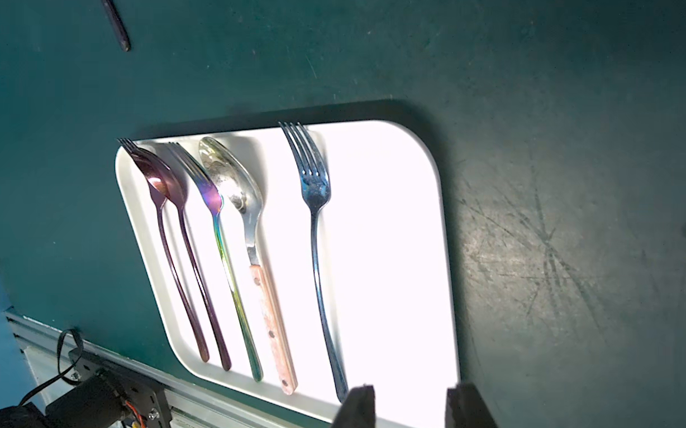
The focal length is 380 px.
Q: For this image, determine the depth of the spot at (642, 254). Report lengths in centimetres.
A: 16.0 cm.
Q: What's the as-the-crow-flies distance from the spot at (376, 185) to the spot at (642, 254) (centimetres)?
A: 14.5 cm.
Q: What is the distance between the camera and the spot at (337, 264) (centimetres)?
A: 26.8 cm.
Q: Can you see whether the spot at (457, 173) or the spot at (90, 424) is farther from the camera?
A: The spot at (90, 424).
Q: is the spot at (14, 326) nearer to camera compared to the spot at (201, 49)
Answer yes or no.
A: No.
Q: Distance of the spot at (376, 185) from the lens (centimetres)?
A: 23.0 cm.
